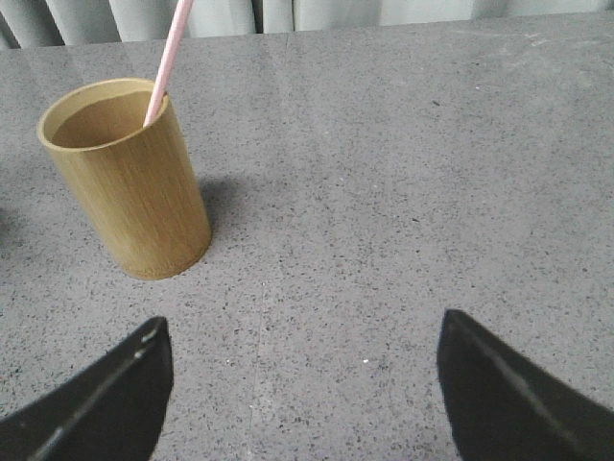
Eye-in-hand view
Q: Ignoring left-right and up-down, how far ahead of the fingers along the gripper's axis is the bamboo cup located at (129,173)? A rough figure will do.
A: 18 centimetres
Q: Do you need to move left to be aligned with the bamboo cup located at (129,173)? Answer yes or no.
A: yes
